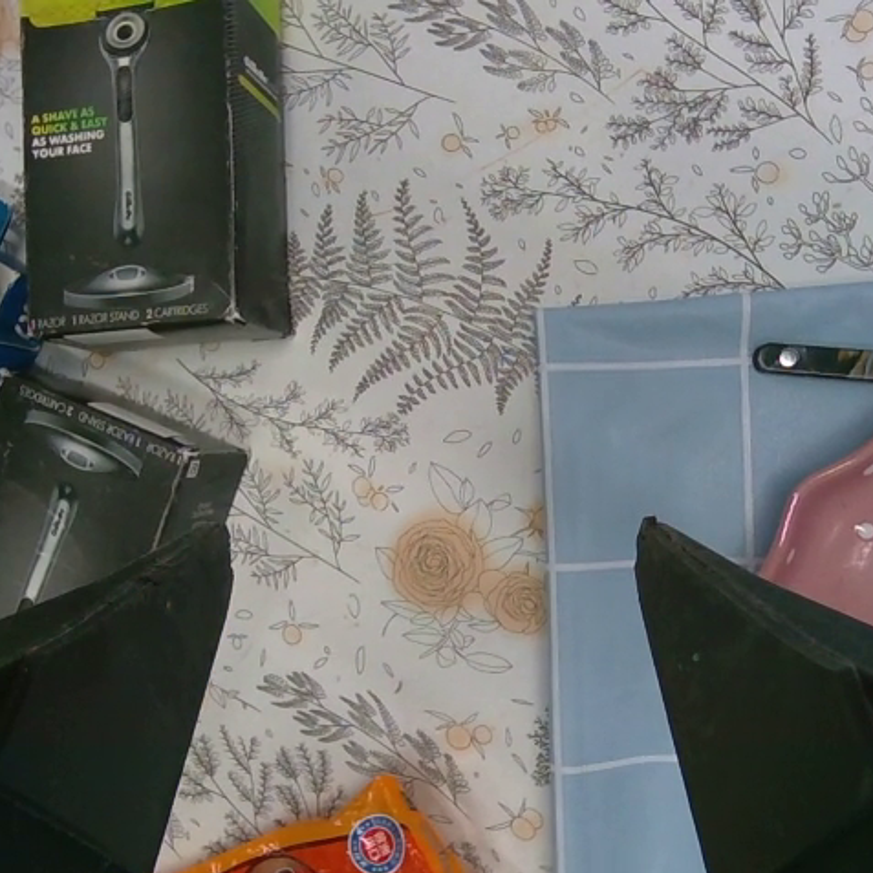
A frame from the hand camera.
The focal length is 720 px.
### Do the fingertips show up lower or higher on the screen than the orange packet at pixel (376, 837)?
The fingertips are higher in the shot.

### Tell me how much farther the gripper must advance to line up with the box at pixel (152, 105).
Along where the gripper points, the separation between its tips and the box at pixel (152, 105) is 21.4 cm.

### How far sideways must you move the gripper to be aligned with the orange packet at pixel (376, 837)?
Laterally, the orange packet at pixel (376, 837) lies away from the gripper tips by 2.6 cm to the left.

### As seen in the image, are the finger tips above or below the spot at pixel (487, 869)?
The finger tips appear above the spot at pixel (487, 869) in the image.

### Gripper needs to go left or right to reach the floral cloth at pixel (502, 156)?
To reach the floral cloth at pixel (502, 156), the hand has to go right.

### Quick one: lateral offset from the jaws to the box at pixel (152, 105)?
The arm's lateral step to align the jaws with the box at pixel (152, 105) is 11.7 cm to the left.

